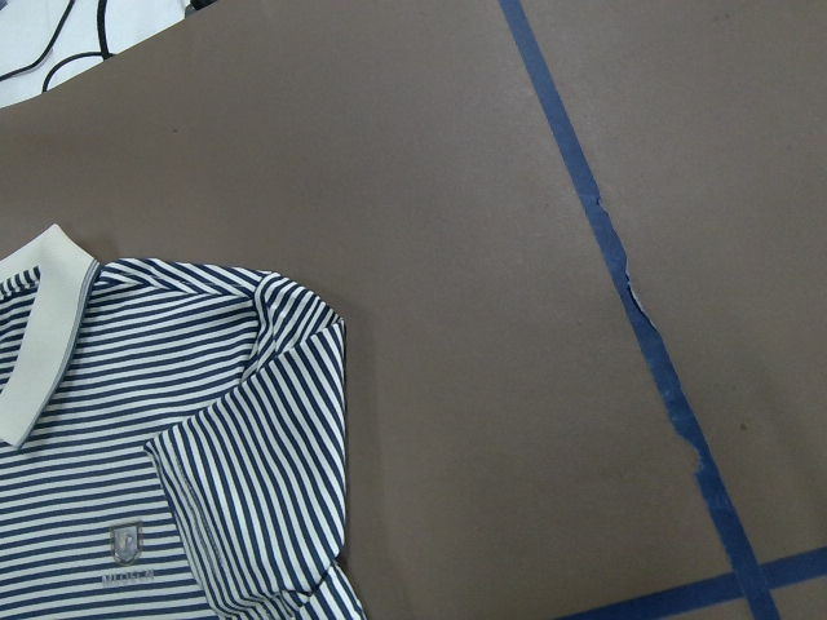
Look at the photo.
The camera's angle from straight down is 20°.
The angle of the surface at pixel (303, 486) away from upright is 84°.
